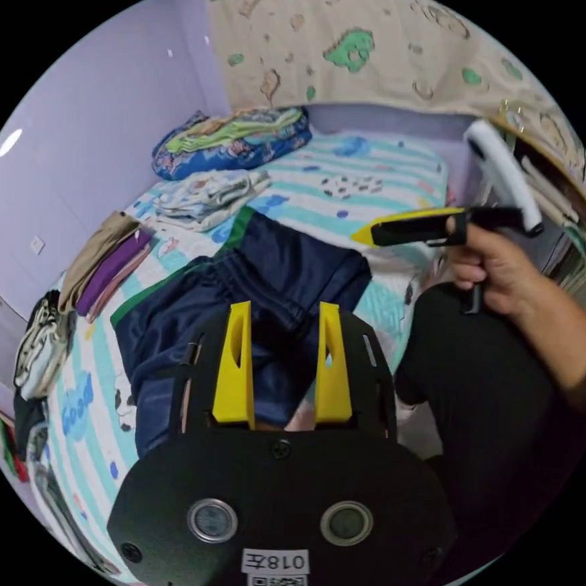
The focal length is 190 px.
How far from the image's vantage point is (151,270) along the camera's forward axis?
581 millimetres

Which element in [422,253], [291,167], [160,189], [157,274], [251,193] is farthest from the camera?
[160,189]

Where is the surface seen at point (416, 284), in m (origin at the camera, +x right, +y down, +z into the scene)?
(0.288, -0.022, 0.388)

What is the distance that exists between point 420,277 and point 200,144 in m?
1.435

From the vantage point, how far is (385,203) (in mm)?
599

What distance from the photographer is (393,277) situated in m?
0.405

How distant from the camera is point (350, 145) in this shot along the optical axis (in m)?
1.002

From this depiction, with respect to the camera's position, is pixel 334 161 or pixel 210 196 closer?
pixel 210 196

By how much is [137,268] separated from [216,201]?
41.5cm

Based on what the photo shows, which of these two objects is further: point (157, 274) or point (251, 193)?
point (251, 193)

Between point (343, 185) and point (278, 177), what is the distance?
325 mm

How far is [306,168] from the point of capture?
891 millimetres

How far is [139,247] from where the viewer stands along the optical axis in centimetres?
59.0

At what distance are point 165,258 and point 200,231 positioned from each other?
170mm

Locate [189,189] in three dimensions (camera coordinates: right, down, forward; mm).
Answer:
(-478, -491, 734)

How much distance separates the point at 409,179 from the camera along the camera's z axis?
2.321ft

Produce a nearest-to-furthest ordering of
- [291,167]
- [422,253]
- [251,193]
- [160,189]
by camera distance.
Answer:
[422,253], [251,193], [291,167], [160,189]

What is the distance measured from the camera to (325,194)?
69.7 centimetres

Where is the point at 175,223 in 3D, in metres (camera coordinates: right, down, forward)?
(-0.504, -0.309, 0.694)

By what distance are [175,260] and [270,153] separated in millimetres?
862

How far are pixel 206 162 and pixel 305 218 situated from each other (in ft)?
2.845

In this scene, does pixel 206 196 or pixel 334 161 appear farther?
pixel 334 161

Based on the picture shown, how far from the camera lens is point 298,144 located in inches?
42.63
